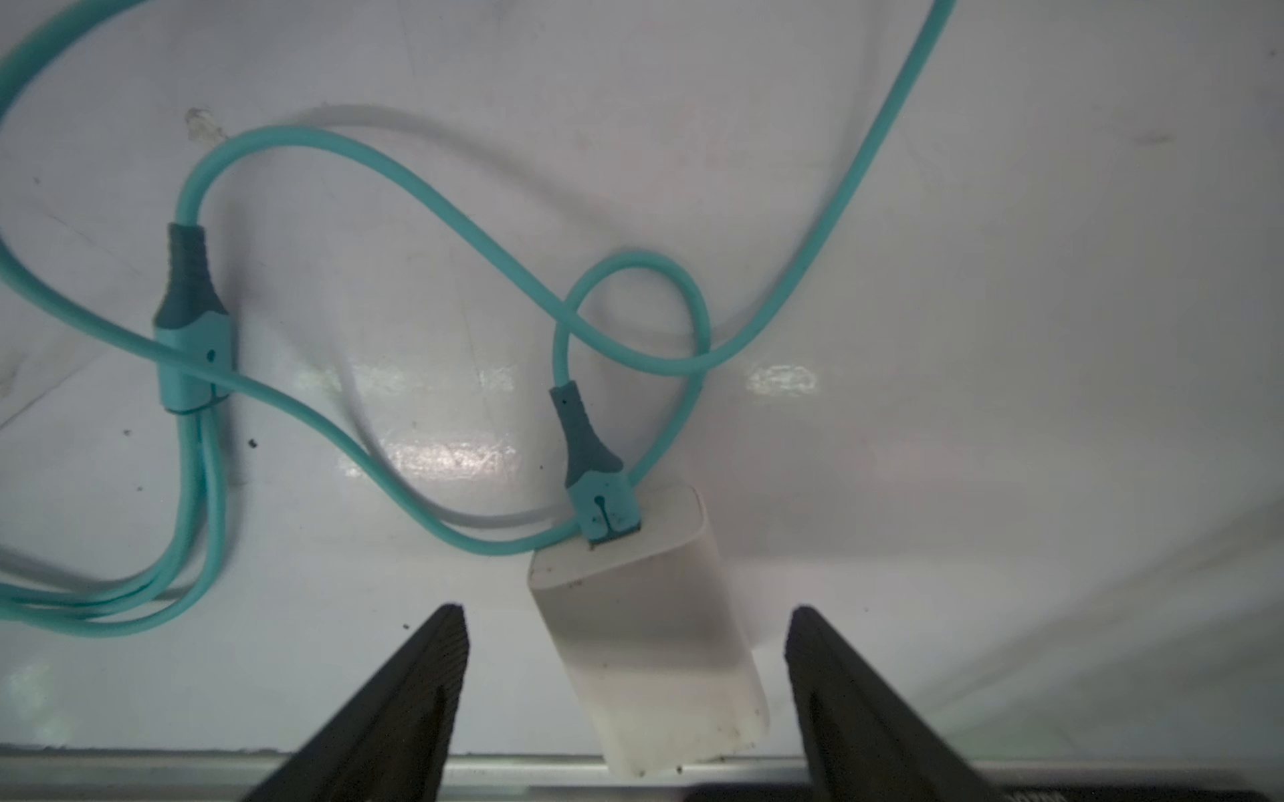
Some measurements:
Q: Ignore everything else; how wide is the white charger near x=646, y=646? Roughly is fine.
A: My estimate is 4 centimetres.
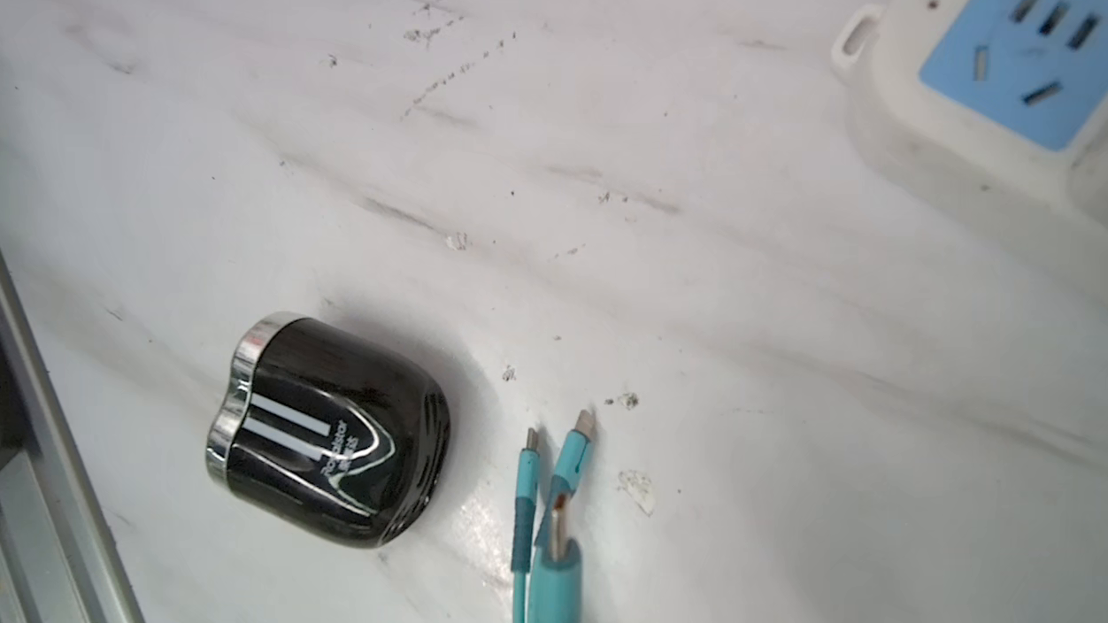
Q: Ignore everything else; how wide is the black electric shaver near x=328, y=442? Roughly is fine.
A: My estimate is 7 centimetres.
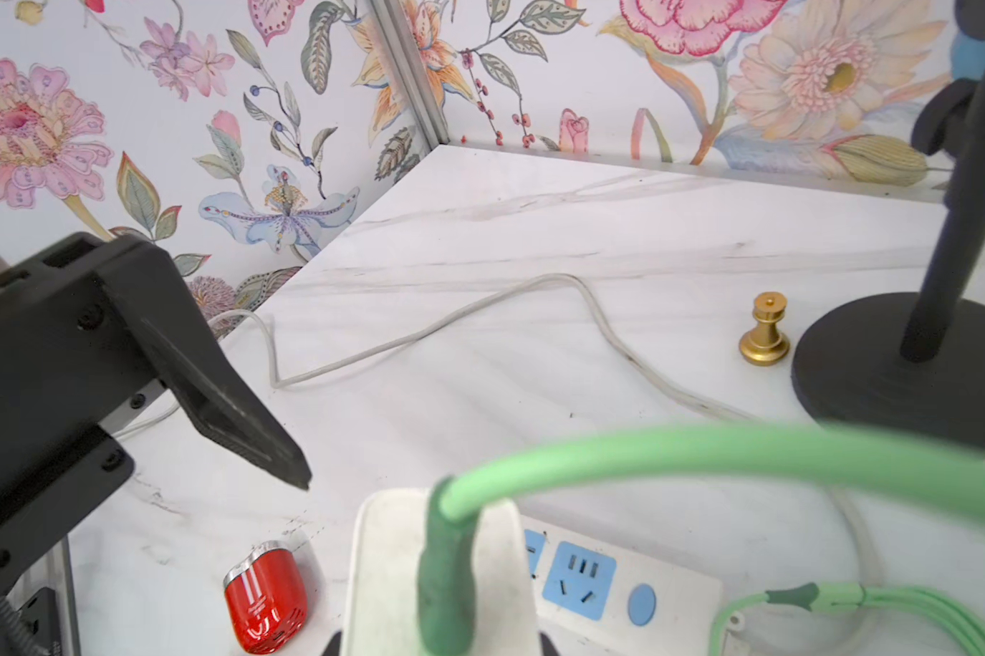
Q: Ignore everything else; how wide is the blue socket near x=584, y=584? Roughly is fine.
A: My estimate is 3 centimetres.
